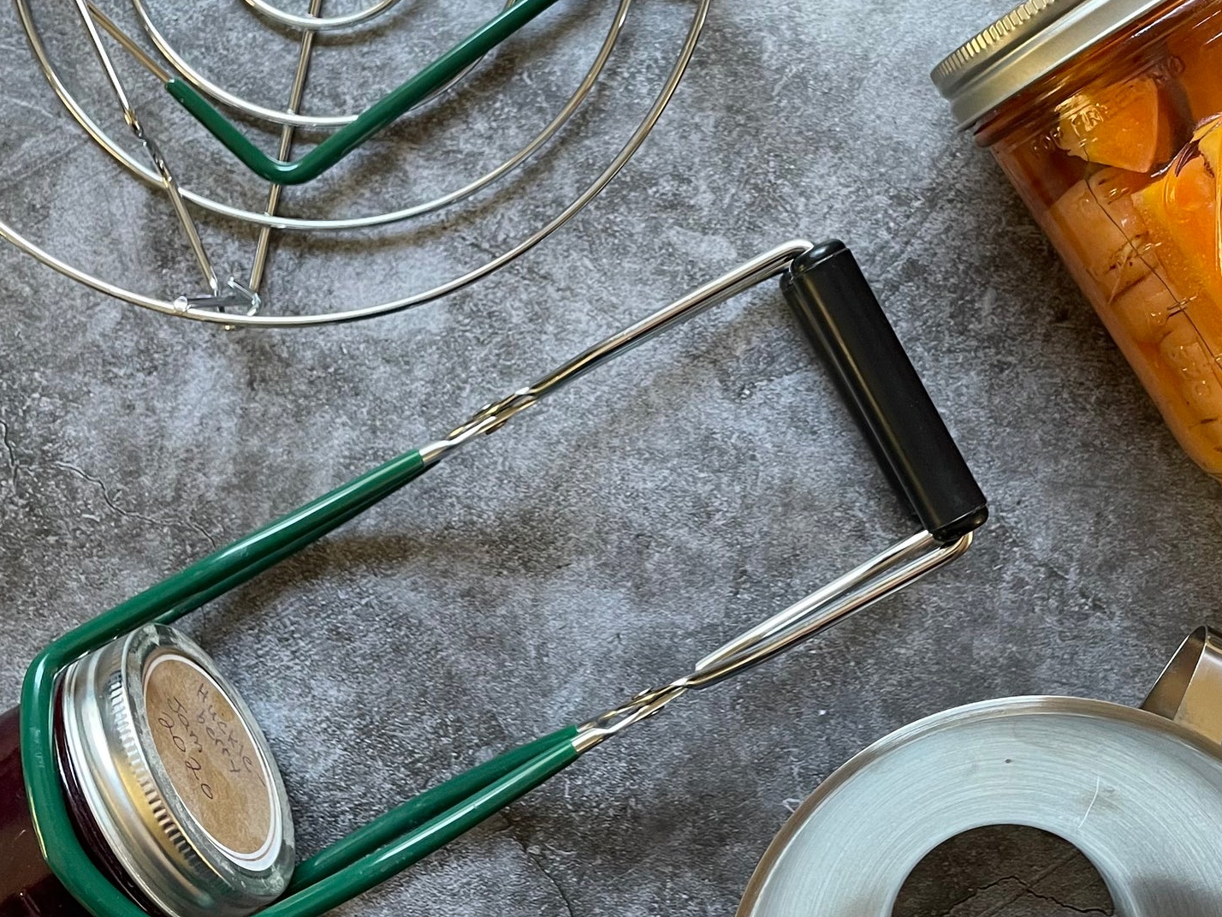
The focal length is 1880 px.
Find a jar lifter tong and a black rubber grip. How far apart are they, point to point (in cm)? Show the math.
Jar lifter tong: at (532, 760), depth ≈ 42.7 cm
Black rubber grip: at (883, 389), depth ≈ 43.0 cm
Difference across the image ≈ 11.6 cm
Depth difference = 43.0 - 42.7 = 0.3 cm
Distance = sqrt(difference across the image^2 + depth difference^2) = sqrt(11.6^2 + 0.3^2) = 11.6 cm
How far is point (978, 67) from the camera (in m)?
0.409
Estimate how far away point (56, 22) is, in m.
0.478
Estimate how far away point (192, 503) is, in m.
0.474
